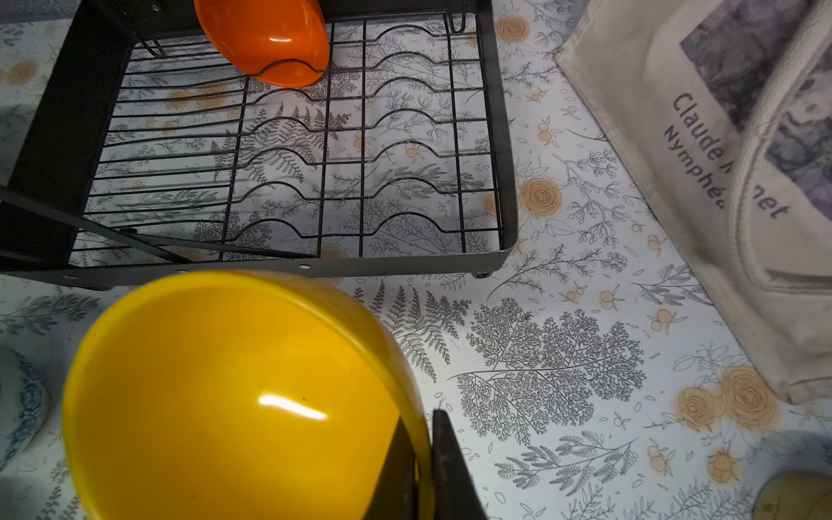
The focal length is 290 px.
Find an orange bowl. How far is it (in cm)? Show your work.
Location: (261, 33)
Opposite edges: (213, 43), (328, 43)
Apparent span = 328 - 213 = 115 px
Real span ~ 10.7 cm
Depth = focal length * real span / apparent span = 290 * 10.7 / 115 = 27.0 cm
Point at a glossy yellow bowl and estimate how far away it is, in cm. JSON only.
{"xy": [241, 391], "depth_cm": 11.9}
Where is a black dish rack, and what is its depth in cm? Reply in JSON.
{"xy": [183, 167], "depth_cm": 31.7}
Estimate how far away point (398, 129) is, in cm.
31.0
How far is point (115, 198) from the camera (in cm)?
31.3
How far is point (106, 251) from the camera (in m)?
0.296
